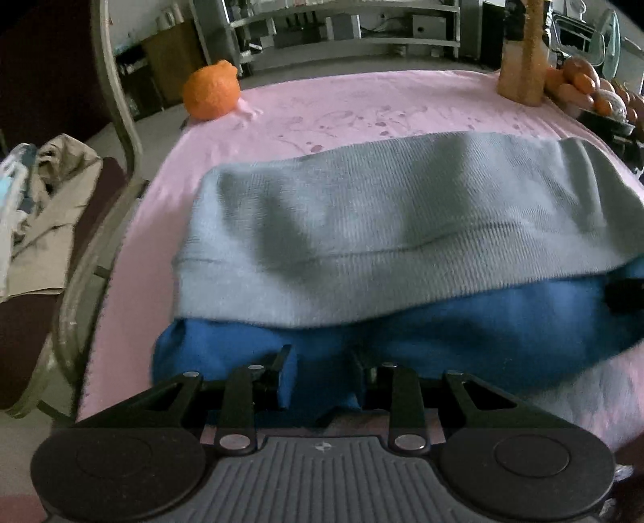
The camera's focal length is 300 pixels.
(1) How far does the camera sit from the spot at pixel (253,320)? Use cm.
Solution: 16.0 centimeters.
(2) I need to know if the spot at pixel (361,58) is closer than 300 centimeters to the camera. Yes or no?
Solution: Yes.
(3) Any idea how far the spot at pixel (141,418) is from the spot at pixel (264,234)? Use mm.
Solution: 151 millimeters.
